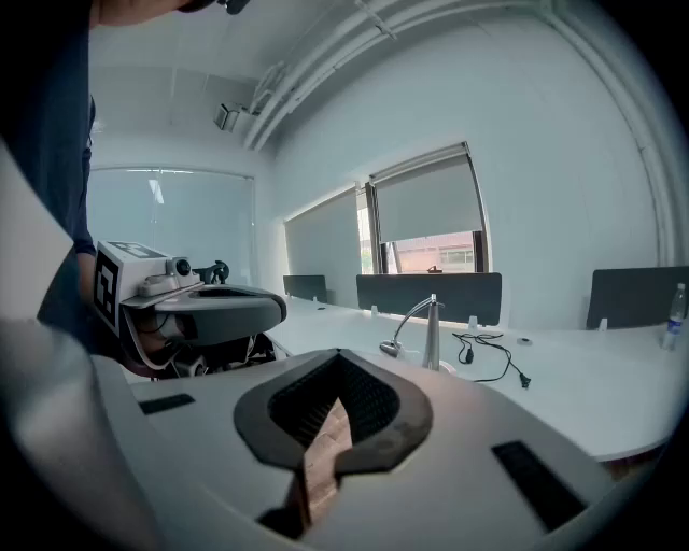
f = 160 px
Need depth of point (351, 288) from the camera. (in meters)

1.364 meters

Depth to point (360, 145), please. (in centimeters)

100.2 centimeters

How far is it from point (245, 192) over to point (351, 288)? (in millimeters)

1759 millimeters

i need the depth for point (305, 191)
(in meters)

1.486 meters

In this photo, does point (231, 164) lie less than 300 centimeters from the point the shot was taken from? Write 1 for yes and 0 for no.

1

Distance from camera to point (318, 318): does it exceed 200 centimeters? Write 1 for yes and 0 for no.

0

